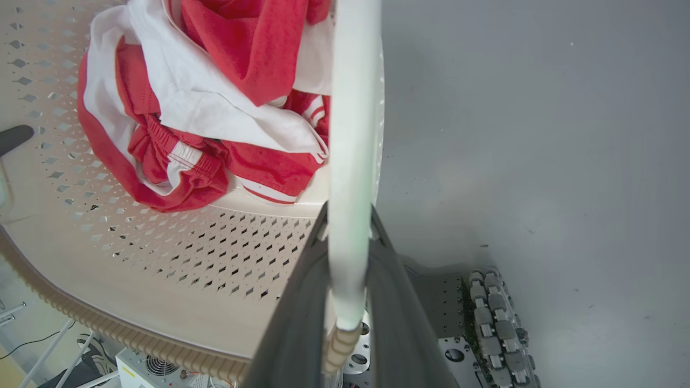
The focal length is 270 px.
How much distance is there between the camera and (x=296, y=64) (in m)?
0.203

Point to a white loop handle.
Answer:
[353,108]

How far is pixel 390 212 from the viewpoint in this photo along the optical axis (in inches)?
20.86

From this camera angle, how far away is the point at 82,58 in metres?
0.224

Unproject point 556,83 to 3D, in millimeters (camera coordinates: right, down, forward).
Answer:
(301, -152, 364)

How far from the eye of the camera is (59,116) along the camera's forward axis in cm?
22.4

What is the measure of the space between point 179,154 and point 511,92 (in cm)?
43.7

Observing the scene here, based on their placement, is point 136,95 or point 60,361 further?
point 60,361

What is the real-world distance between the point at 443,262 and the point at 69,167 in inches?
22.48

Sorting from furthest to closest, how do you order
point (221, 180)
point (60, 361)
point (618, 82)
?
point (60, 361)
point (618, 82)
point (221, 180)

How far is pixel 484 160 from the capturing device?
1.440 feet

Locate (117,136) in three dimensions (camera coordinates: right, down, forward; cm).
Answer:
(-21.0, -5.1, 24.2)

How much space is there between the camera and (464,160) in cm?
44.9

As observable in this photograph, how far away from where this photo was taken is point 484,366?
1.206 feet

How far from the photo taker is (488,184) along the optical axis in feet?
1.484

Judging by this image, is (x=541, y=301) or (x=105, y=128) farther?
(x=541, y=301)

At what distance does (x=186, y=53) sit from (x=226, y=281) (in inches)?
6.90

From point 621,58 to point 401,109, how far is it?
0.296 meters
